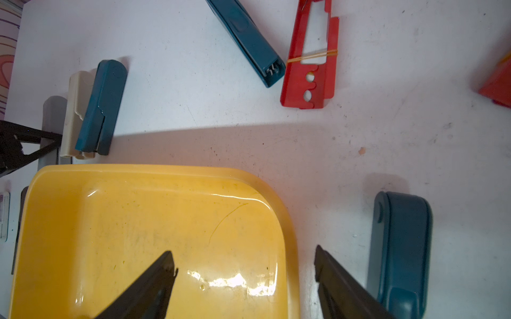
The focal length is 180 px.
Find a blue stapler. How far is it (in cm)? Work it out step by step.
Position in the image: (98, 125)
Edges: (91, 151), (114, 60)
Span in pixels = sqrt((114 - 91)^2 + (151 - 60)^2) = 94 px
Real span ≈ 13.8 cm
Depth = focal length * real span / span in pixels = 180 * 13.8 / 94 = 26.4 cm
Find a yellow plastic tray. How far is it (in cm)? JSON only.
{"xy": [105, 216], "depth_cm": 27.7}
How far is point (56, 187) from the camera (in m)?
0.257
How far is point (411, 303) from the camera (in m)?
0.120
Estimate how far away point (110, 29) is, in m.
0.329
